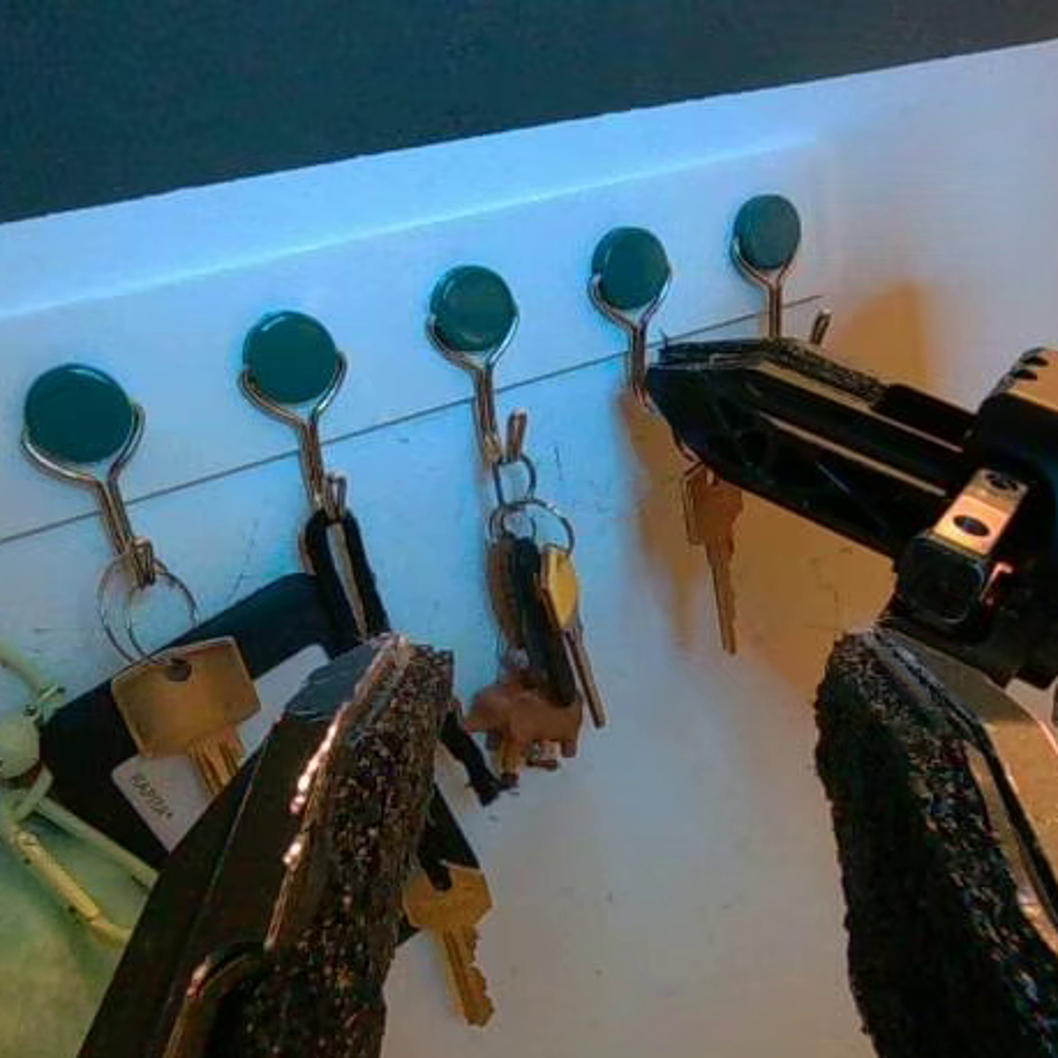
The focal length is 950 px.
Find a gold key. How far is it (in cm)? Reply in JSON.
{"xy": [183, 703], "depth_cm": 19.3}
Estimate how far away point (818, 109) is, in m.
0.244
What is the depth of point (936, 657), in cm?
9.7
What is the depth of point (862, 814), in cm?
9.3
